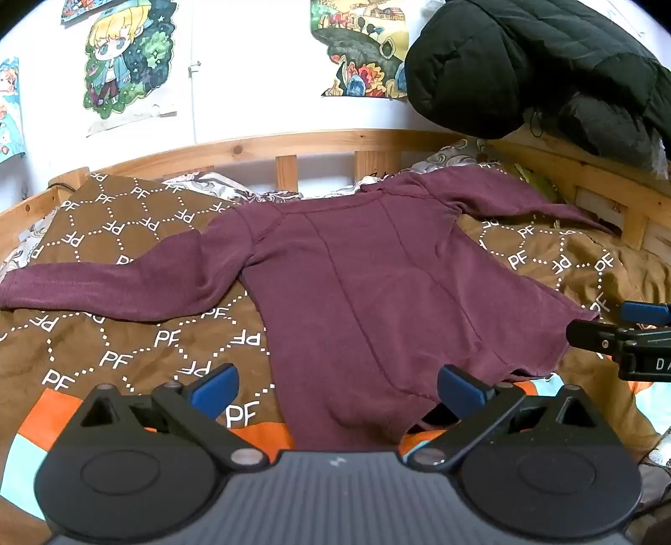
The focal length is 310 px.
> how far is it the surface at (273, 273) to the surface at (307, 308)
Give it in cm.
8.4 cm
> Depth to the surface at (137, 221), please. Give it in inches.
16.4 in
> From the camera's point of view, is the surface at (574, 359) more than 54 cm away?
No
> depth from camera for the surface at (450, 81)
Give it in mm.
424 mm
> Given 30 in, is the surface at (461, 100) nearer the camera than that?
Yes
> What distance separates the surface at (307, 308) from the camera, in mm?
367 mm
